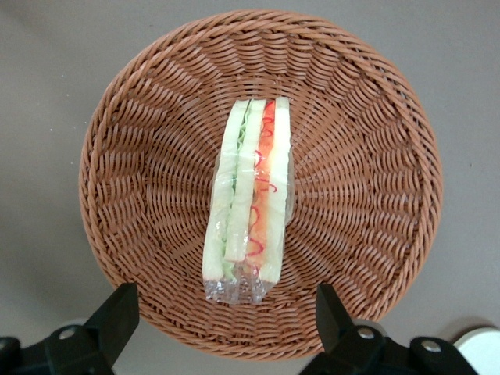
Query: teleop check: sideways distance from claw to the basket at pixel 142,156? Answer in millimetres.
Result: 90 mm to the left
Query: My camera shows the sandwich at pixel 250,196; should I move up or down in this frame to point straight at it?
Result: up
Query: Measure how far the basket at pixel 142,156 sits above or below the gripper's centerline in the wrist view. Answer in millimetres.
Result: 64 mm up
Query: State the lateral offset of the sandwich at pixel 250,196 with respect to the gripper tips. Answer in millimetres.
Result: 11 mm to the right
